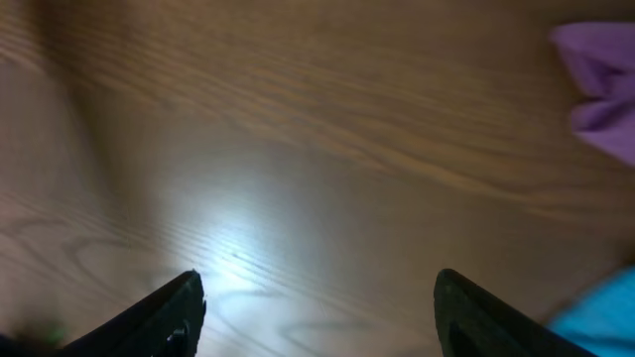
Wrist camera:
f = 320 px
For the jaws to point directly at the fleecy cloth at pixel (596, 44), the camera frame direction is up.
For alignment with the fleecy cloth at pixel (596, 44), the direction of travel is right.
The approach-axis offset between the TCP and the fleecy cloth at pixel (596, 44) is 25.5 centimetres.
